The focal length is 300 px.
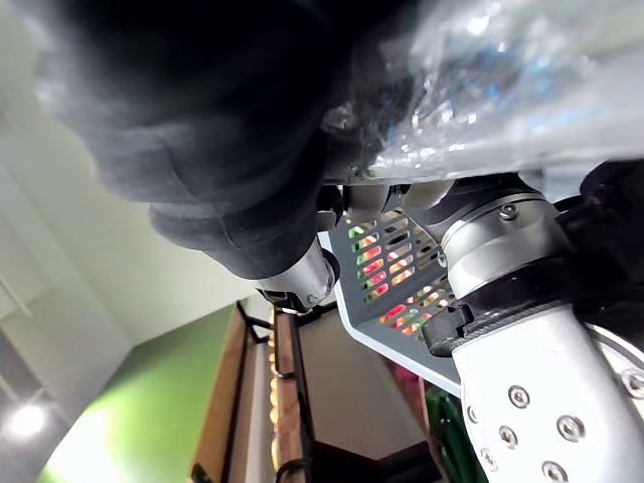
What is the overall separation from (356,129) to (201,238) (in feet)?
0.15

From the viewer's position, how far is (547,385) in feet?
0.32

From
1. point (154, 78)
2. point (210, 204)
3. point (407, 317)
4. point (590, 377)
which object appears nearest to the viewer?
point (154, 78)

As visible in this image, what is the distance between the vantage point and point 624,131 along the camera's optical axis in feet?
0.16

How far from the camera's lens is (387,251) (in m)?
0.36

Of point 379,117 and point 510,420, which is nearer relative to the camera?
point 379,117

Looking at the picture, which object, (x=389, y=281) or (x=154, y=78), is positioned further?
(x=389, y=281)

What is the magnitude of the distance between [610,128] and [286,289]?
3.39 inches

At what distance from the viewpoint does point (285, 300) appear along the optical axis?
10.9 cm

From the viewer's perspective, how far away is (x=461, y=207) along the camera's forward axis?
0.13m

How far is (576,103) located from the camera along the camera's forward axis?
0.05 m

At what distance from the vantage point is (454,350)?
0.12m

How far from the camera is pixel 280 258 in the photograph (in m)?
0.08

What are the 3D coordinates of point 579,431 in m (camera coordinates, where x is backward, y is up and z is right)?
(-0.088, -0.052, 0.078)

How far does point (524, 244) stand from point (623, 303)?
0.03m

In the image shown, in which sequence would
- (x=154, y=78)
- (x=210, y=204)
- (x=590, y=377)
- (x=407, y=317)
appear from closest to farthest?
1. (x=154, y=78)
2. (x=210, y=204)
3. (x=590, y=377)
4. (x=407, y=317)

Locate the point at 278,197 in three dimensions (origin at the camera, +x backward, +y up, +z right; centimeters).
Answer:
(-6.9, 1.3, -0.8)

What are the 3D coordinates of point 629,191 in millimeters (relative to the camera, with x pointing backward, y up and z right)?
(-97, 20, 102)

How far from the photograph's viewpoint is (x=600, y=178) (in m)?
0.11

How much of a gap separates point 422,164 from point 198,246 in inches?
2.24

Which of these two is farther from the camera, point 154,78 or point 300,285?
point 300,285

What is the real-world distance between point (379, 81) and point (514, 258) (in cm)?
8.3

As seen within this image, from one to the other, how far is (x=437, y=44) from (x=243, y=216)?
50 millimetres
